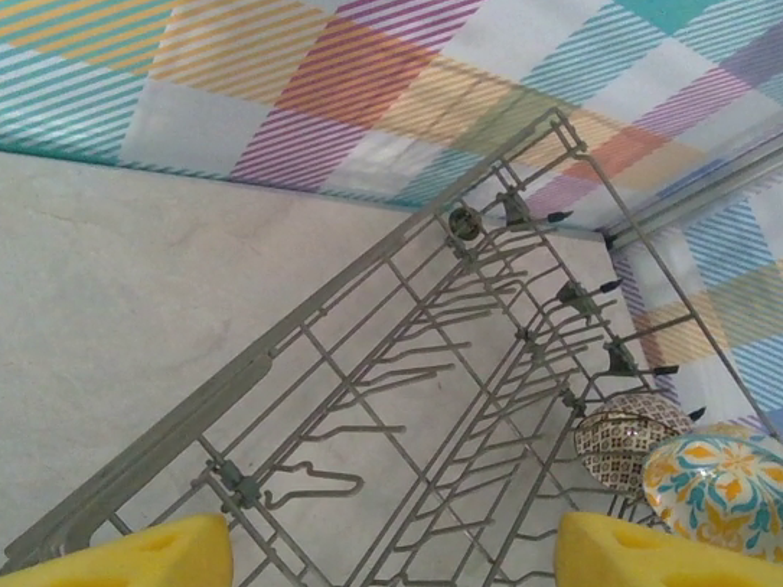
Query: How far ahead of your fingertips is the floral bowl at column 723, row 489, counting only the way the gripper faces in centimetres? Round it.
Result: 23
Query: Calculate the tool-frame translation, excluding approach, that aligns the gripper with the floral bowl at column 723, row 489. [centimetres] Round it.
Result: right: 23, down: 19
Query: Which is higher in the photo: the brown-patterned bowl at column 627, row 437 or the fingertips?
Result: the brown-patterned bowl at column 627, row 437
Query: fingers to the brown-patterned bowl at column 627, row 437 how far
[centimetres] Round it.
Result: 44
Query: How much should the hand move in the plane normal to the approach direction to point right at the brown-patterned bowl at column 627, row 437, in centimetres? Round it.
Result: right: 20, down: 22
